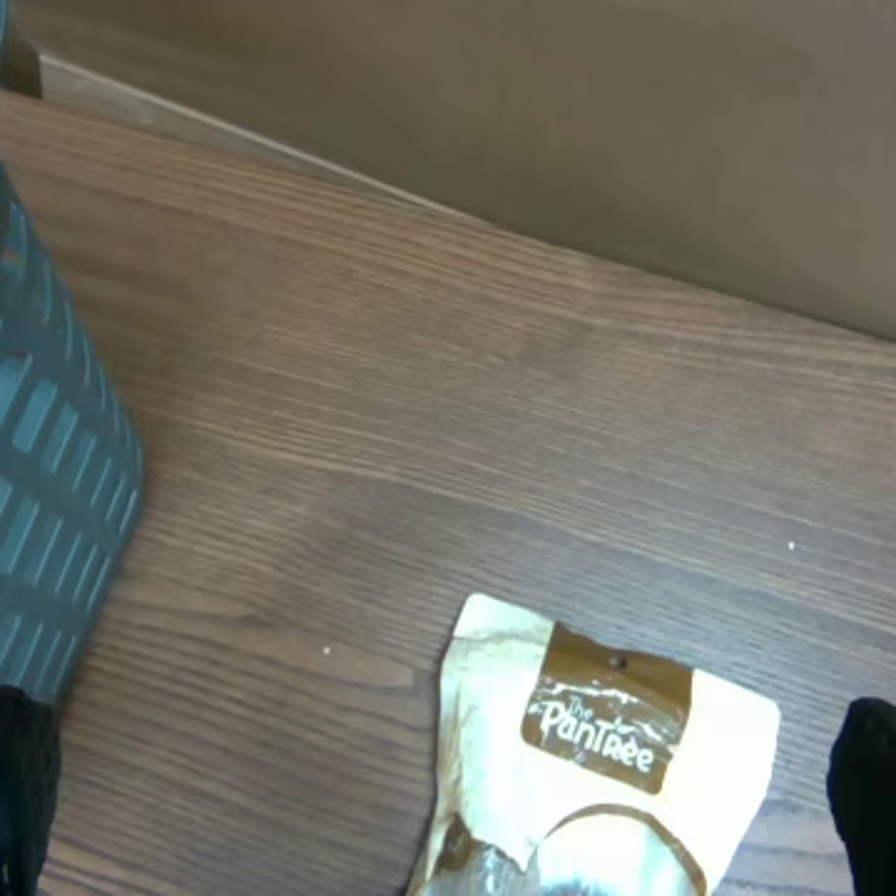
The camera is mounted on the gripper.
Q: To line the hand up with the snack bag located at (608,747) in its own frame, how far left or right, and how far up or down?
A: Right: 3.0 in, down: 8.0 in.
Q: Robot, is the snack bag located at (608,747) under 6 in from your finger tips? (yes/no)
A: No.
